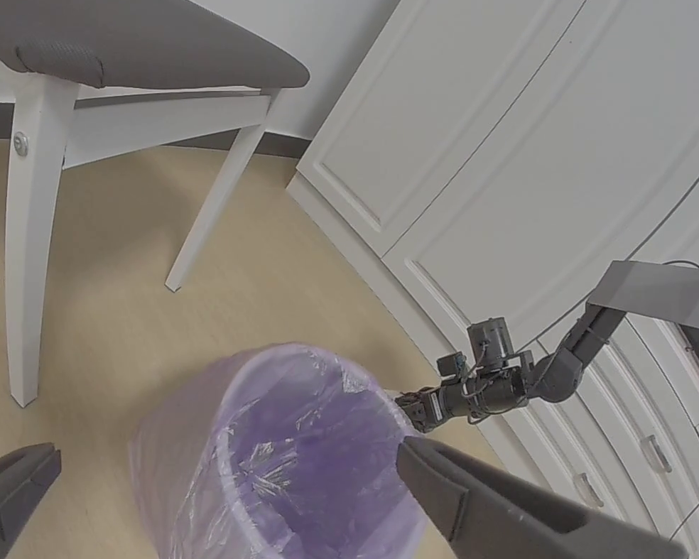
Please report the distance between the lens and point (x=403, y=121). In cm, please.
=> roughly 93.7 centimeters
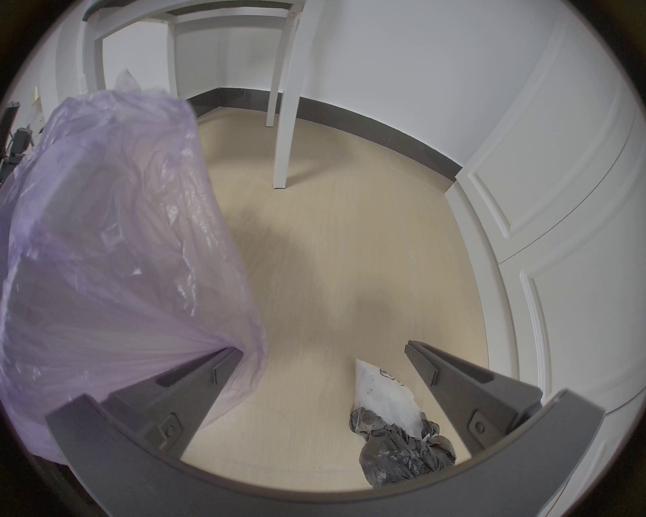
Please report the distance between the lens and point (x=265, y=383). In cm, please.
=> roughly 19.5 centimeters
